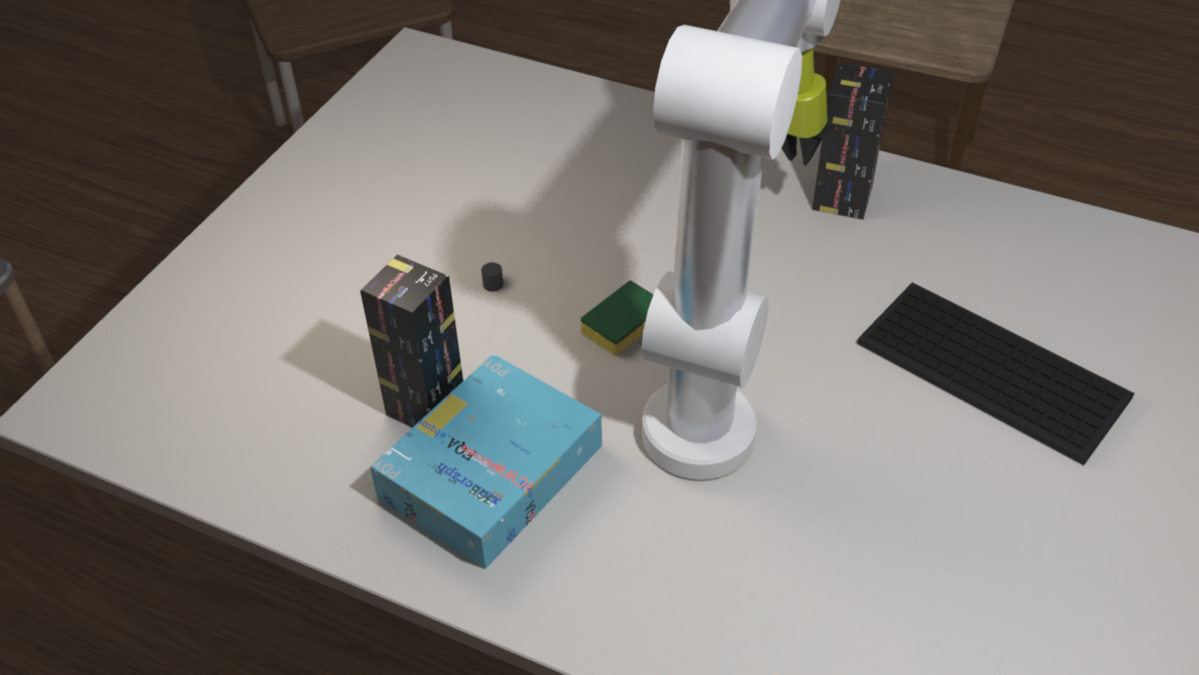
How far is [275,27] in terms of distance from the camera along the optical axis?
9.313 feet

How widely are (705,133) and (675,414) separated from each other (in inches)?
15.21

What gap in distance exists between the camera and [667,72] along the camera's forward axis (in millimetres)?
1103

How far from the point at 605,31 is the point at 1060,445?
248.8 cm

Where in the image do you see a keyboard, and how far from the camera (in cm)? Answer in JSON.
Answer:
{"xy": [998, 372], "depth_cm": 150.4}

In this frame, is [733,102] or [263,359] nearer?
[733,102]

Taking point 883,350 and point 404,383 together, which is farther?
point 883,350

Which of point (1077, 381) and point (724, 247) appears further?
point (1077, 381)

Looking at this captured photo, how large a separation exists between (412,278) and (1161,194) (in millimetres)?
2385

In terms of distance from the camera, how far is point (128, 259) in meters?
2.987

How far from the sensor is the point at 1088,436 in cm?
143.4

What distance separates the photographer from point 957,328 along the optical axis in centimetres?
155.6

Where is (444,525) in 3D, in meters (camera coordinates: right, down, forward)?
(-0.166, 0.201, 1.338)

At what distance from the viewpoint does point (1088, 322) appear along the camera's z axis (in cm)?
158.4

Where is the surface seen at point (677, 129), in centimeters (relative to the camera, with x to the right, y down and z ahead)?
(7.0, -18.8, 113.1)

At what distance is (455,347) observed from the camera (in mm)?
1430

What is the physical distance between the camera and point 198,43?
362.9 centimetres

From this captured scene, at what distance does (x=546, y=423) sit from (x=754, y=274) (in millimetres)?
404
